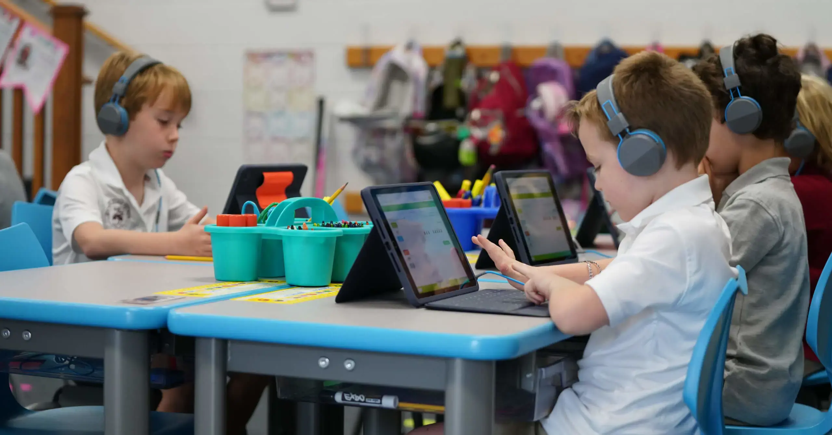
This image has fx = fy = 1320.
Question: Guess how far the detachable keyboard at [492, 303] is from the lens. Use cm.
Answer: 191

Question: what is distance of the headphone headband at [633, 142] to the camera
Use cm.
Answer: 189

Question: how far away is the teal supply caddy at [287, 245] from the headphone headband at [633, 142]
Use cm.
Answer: 58

